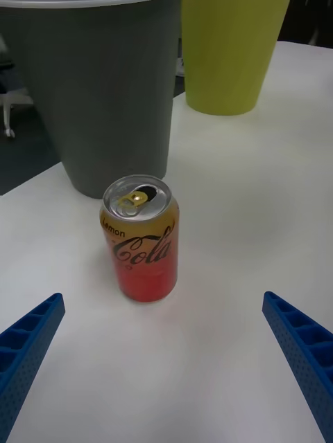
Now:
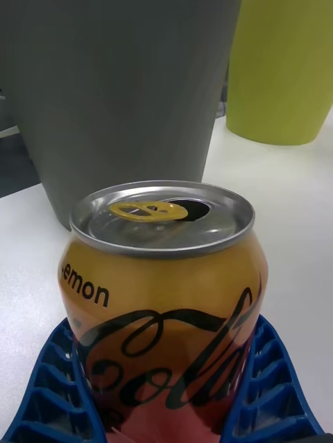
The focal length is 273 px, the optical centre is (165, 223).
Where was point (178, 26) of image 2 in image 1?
[143, 75]
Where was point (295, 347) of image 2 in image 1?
[224, 240]
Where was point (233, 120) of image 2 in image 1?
[191, 98]
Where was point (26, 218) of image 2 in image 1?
[53, 189]
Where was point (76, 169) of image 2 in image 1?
[91, 155]
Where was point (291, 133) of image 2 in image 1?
[234, 105]
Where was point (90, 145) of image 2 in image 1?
[99, 141]
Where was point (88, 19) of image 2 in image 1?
[97, 80]
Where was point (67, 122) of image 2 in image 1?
[85, 130]
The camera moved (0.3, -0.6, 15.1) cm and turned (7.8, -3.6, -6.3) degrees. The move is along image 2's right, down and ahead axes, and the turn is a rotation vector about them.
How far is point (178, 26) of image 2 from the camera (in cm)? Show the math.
Match in image 1: (143, 75)
Lens distortion: small
Corrected for the turn = (143, 75) rotated by (-7.8, 3.6, 6.3) degrees = (174, 120)
Disparity in y = 120 − 26 = 94 px
Pixels from centre = 120 − 223 = -103 px
Depth = (focal length × move down − pixels from centre × move ahead) / disparity = (273 × (-0.6) − (-103) × 15.1) / 94 = (-163.8 − (-1555.3)) / 94 = 1391.5 / 94 = 14.8 cm
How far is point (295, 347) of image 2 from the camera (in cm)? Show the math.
Match in image 1: (224, 240)
Lens distortion: small
Corrected for the turn = (224, 240) rotated by (-7.8, 3.6, 6.3) degrees = (239, 286)
Disparity in y = 286 − 347 = -61 px
Pixels from centre = 286 − 223 = 63 px
Depth = (focal length × move down − pixels from centre × move ahead) / disparity = (273 × (-0.6) − 63 × 15.1) / (-61) = (-163.8 − 951.3) / (-61) = -1115.1 / (-61) = 18.3 cm
